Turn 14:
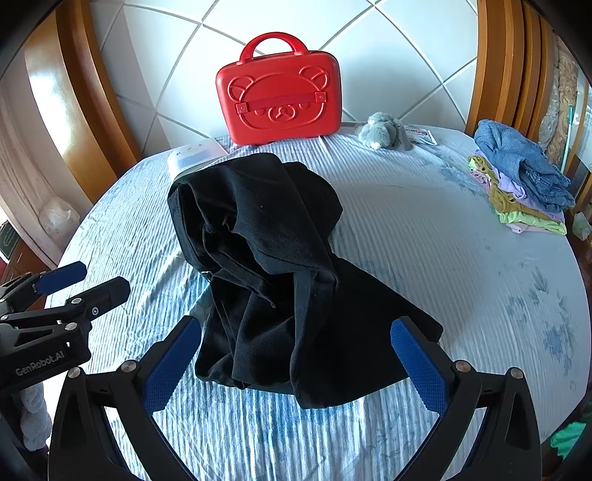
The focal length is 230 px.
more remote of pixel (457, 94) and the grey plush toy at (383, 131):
pixel (457, 94)
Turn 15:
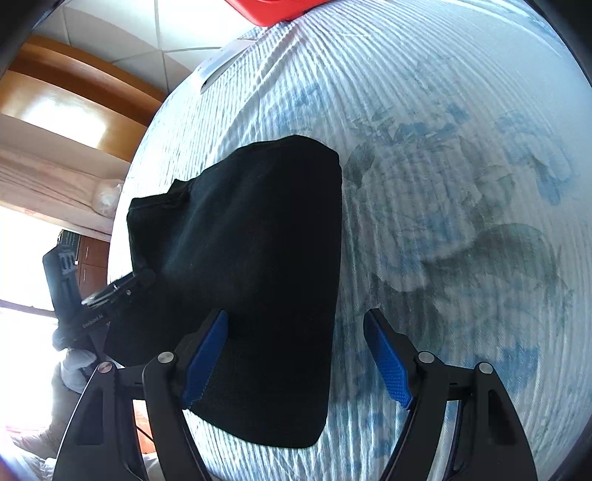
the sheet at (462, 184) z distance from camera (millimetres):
116
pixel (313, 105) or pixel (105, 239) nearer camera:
pixel (313, 105)
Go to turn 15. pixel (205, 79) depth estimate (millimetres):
341
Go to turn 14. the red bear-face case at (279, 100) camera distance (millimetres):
448
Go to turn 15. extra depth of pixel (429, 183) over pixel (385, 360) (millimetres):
45
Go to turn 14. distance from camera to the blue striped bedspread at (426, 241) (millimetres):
322
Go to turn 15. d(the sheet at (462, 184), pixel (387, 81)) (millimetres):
122
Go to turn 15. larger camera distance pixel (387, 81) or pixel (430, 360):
pixel (387, 81)
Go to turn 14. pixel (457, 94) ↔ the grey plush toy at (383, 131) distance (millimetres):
655
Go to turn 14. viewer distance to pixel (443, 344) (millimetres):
225
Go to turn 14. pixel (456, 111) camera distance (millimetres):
678
